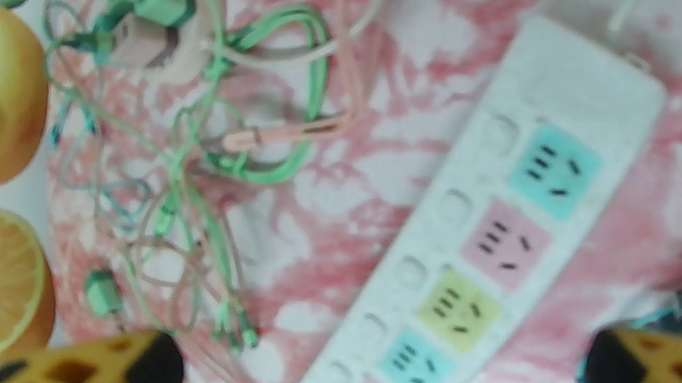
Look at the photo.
Input: In the camera image, if the gripper moves a little to the left, is it moving away from or toward the white power strip?
Output: Away from.
Input: In a sideways sweep starting at the far left edge of the camera view, does the gripper line up with the white power strip after or before its current spot?
Output: After.
